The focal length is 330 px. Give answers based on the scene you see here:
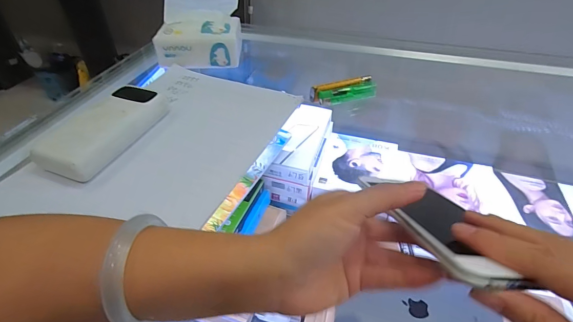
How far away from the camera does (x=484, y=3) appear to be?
135.4cm

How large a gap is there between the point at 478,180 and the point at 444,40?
42.54 inches

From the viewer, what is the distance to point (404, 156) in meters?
0.66

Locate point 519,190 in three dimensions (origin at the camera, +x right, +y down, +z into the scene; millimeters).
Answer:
(415, 53, 614)

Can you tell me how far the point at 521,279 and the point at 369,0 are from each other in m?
1.53

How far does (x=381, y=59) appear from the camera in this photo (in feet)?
3.02

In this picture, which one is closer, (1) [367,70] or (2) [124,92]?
(2) [124,92]

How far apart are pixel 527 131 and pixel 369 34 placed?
0.99 meters

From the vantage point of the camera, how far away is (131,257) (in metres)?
0.18

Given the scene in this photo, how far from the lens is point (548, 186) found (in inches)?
24.59

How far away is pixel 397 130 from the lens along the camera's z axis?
2.338 feet

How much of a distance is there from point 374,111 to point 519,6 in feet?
3.29

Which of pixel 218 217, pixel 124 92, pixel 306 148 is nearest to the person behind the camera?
pixel 124 92

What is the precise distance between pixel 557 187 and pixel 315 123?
447 mm

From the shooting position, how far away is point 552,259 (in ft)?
0.55

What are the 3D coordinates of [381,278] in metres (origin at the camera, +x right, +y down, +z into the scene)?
(0.059, 0.074, 0.210)

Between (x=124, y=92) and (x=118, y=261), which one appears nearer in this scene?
(x=118, y=261)

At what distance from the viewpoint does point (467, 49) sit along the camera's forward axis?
1.45 metres

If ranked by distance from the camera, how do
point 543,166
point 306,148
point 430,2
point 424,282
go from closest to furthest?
point 424,282 → point 306,148 → point 543,166 → point 430,2

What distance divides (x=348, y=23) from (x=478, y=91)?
2.642 ft

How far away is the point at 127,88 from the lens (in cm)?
39.5

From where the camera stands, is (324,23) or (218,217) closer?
(218,217)

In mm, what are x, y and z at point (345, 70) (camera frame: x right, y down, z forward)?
(157, -247, 901)
